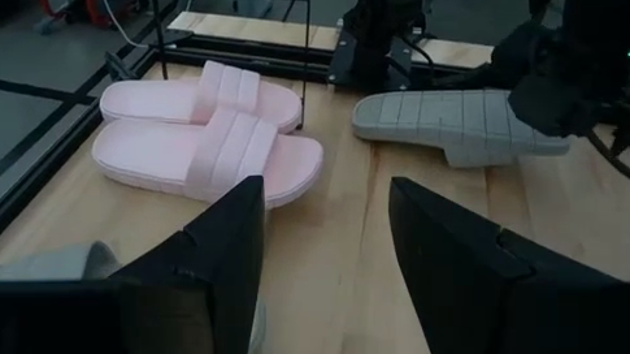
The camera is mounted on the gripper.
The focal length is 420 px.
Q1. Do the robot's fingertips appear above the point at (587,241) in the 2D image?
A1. Yes.

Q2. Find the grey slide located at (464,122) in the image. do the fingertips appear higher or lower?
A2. In the image, the fingertips appear lower than the grey slide located at (464,122).

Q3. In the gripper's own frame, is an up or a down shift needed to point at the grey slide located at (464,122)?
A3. In the gripper's frame, pointing straight at the grey slide located at (464,122) requires the gripper to move down.

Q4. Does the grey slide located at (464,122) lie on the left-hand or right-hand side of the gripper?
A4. My answer: right.

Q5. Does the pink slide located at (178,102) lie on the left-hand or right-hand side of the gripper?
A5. My answer: left.

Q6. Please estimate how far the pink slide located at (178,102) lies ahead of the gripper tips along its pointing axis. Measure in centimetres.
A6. Approximately 39.8 cm.

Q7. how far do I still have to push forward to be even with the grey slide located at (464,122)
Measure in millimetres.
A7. Roughly 370 mm.

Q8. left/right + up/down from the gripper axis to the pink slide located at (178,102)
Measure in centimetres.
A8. The gripper should go 14.8 cm to the left and 9.1 cm down.

